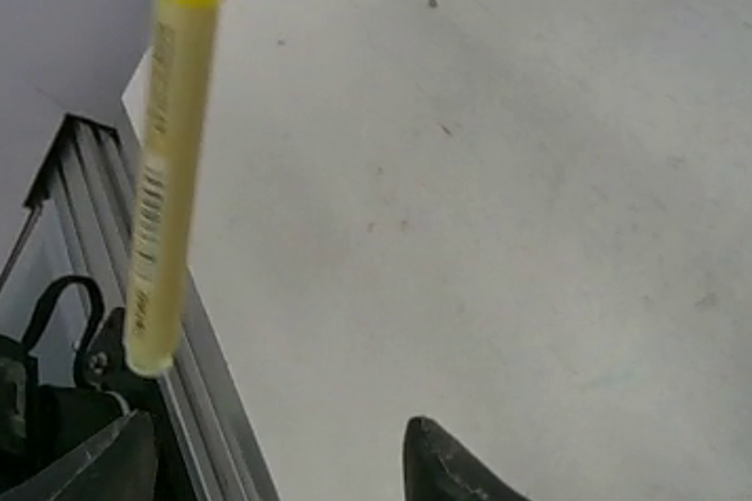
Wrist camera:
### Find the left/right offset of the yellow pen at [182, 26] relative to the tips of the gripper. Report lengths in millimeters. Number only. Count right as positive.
-16

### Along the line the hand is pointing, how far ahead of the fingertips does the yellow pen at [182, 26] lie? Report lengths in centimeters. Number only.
4.7

